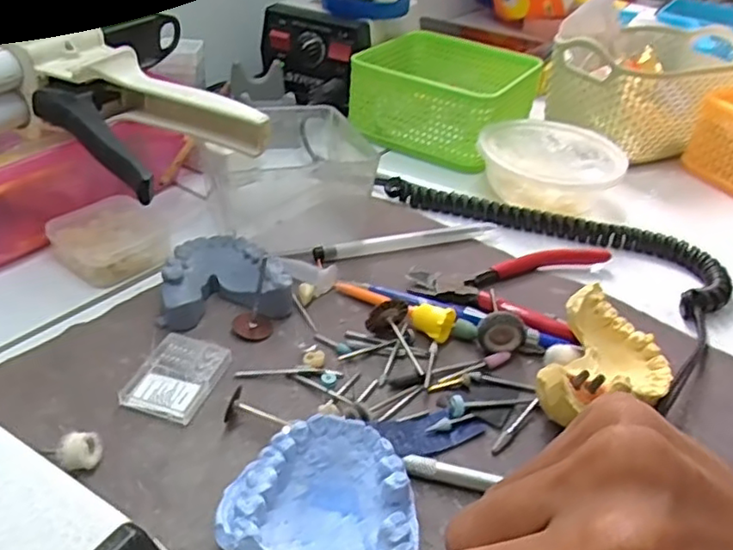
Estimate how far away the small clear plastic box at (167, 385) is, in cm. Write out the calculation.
Endpoints: (118, 403), (230, 352)
Actual span ≈ 5.7 cm
Span in pixels = √((230 − 118)² + (403 − 352)²) = 123 px
Focal length ≈ 640 px
Distance = focal length × actual span / span in pixels = 640 × 5.7 / 123 = 29.7 cm
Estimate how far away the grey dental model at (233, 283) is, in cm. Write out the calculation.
Endpoints: (160, 292), (291, 276)
Actual span ≈ 7.1 cm
Span in pixels = √((291 − 160)² + (292 − 276)²) = 132 px
Distance = focal length × actual span / span in pixels = 640 × 7.1 / 132 = 34.4 cm
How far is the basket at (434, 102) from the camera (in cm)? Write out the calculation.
Endpoints: (350, 73), (528, 116)
Actual span ≈ 16.0 cm
Span in pixels = √((528 − 350)² + (116 − 73)²) = 183 px
Distance = focal length × actual span / span in pixels = 640 × 16.0 / 183 = 56.0 cm
